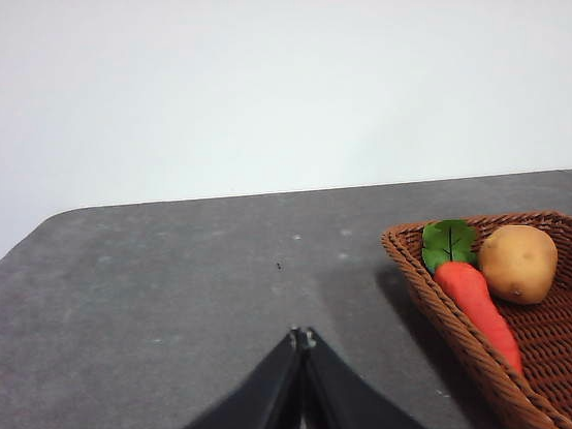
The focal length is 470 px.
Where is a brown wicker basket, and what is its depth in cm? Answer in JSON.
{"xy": [570, 335], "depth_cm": 36.4}
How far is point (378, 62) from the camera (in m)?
0.710
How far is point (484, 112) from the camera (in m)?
0.767
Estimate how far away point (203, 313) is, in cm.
43.6
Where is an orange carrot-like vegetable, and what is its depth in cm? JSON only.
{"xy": [461, 279], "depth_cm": 38.1}
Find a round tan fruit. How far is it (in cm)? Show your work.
Position in the image: (517, 257)
Endpoints: (517, 225), (517, 302)
Apparent size = 302 − 225 = 77 px
Actual size ≈ 6.8 cm
Depth = focal length × actual size ÷ apparent size = 470 × 6.8 ÷ 77 = 41.5 cm
